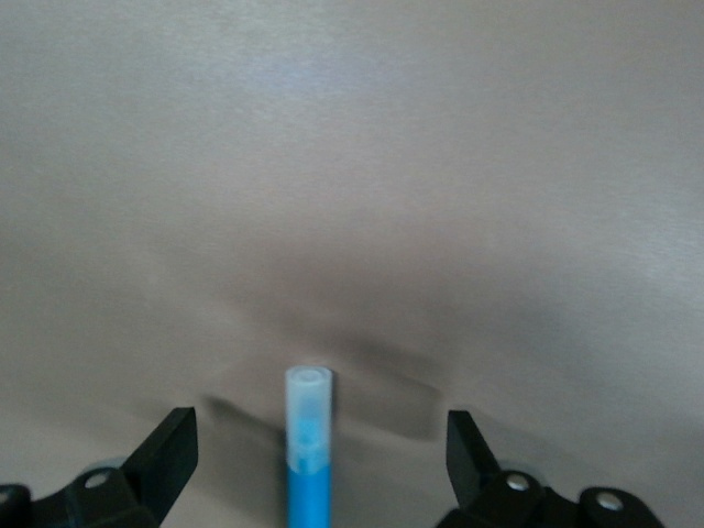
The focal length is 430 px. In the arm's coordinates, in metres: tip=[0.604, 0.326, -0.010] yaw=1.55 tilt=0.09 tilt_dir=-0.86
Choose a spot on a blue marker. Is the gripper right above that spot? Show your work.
Blue marker: at (309, 384)
Going straight down, the gripper lands at: (326, 420)
Gap right in the image: about -0.004 m
Gap up in the image: about 0.021 m
Image right, in the arm's axes = (cos(yaw), sin(yaw)) = (cos(1.55), sin(1.55)) = (0.021, 1.000)
Image up, in the arm's axes = (-sin(yaw), cos(yaw)) = (-1.000, 0.021)
Move = gap right * image right + gap up * image up = -0.004 * (0.021, 1.000) + 0.021 * (-1.000, 0.021) = (-0.021, -0.004) m
Target = tip + move = (0.604, 0.326) + (-0.021, -0.004) = (0.583, 0.322) m
Length of the move = sqrt((-0.021)^2 + (-0.004)^2) = 0.021 m
Lined up (within 0.02 m)? 0.021 >= 0.02, so no
